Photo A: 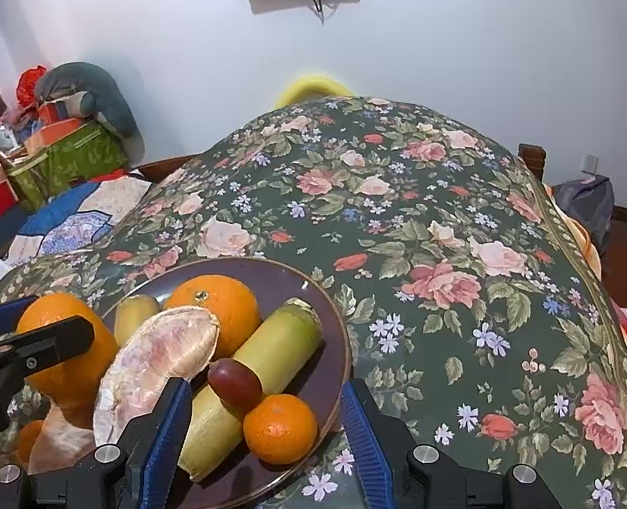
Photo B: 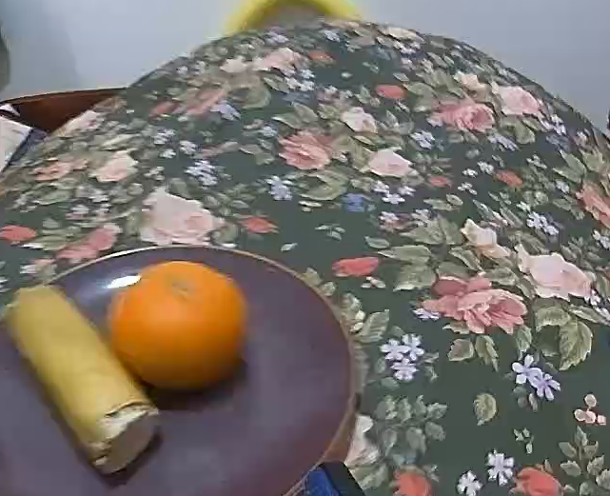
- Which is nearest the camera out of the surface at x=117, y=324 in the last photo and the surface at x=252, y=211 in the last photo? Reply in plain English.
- Looks like the surface at x=117, y=324 in the last photo.
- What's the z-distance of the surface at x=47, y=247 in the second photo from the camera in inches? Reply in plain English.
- It's 15.2 inches away.
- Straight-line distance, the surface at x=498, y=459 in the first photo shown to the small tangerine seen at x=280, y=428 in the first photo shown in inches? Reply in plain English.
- Roughly 4.7 inches.
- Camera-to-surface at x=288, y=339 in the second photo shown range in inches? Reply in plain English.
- I'd say 11.5 inches.
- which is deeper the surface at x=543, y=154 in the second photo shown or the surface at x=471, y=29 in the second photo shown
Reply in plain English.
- I think the surface at x=471, y=29 in the second photo shown.
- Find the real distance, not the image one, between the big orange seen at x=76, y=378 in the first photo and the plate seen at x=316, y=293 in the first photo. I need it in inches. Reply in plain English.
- Estimated: 6.2 inches.
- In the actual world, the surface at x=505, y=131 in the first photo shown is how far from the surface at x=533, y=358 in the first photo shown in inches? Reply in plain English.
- Approximately 54.8 inches.
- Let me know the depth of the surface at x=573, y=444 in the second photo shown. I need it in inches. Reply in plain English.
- It's 10.2 inches away.
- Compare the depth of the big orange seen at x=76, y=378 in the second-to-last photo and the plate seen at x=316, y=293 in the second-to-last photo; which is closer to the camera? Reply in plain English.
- The big orange, I think.
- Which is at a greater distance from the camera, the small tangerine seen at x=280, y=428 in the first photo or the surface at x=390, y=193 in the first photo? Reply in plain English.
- The surface at x=390, y=193 in the first photo is further away.
